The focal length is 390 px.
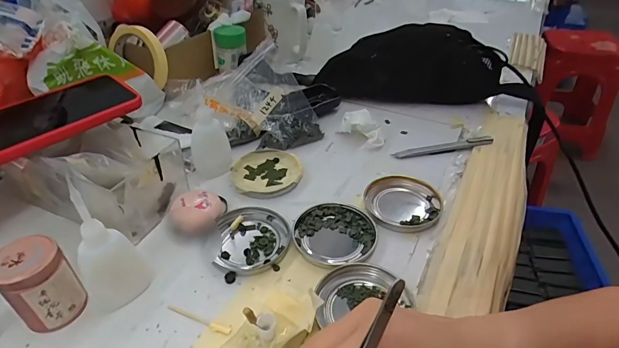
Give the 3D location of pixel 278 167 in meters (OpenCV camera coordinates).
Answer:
(-0.037, -0.008, 0.461)

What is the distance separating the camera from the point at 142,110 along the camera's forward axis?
54.4 cm

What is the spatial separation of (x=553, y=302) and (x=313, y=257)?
0.201 meters

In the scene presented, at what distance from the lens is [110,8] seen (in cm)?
64.8

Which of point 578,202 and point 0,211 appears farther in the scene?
point 578,202

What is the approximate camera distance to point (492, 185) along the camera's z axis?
0.429 meters

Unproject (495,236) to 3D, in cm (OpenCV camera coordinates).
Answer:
(17.7, 5.9, 36.7)

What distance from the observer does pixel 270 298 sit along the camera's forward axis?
0.933ft

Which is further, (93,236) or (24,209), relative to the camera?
(24,209)

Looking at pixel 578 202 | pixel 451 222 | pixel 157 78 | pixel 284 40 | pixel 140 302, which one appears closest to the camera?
pixel 140 302

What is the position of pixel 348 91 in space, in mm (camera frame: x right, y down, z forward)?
(70, -149, 693)

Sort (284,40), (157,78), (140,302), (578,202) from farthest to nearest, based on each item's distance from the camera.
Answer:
1. (578,202)
2. (284,40)
3. (157,78)
4. (140,302)

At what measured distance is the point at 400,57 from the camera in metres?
0.618

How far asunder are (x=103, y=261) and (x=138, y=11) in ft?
1.587

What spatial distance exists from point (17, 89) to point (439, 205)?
1.571 ft

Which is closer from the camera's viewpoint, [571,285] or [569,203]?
[571,285]

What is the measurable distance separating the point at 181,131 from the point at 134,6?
0.257m

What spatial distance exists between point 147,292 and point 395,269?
0.216m

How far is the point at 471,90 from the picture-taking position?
0.665 meters

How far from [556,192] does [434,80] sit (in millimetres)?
1049

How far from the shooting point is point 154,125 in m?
0.532

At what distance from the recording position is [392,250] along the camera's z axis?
0.361 metres

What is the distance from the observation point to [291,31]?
2.197ft
